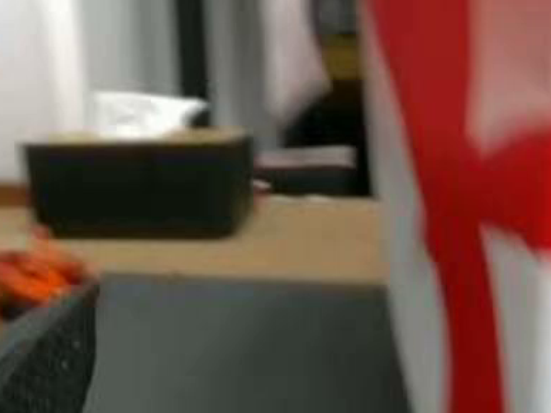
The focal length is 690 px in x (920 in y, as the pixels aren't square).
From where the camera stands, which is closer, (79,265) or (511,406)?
(511,406)

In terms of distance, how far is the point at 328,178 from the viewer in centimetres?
137.8

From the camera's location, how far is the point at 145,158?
0.720 metres

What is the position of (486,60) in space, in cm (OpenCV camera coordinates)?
(6.3, -3.2, 20.6)

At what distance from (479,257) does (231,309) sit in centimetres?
35.9

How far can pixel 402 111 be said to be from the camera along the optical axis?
0.910ft

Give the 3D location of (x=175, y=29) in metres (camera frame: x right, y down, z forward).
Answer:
(-0.147, -0.195, 1.063)

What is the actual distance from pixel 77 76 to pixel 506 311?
80.8 centimetres

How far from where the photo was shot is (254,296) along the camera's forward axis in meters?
0.573

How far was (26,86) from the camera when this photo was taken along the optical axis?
0.938m

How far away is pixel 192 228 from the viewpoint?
727 millimetres

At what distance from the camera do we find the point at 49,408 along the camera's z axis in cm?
10.0

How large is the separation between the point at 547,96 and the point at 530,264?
0.114ft

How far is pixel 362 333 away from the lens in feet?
1.636

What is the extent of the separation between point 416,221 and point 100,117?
1.858 ft

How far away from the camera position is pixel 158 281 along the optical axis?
0.621 metres

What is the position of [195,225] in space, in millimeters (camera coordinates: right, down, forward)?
(-81, 17, 726)

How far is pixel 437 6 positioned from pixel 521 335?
0.089 m

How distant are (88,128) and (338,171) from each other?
0.561 metres
